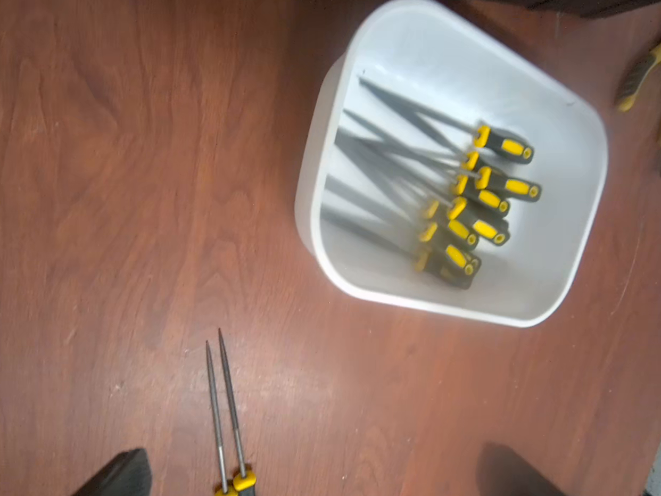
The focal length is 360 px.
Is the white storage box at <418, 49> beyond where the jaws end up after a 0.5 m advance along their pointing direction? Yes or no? no
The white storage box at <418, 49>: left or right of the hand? right
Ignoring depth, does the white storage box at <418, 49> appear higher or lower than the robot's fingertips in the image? higher
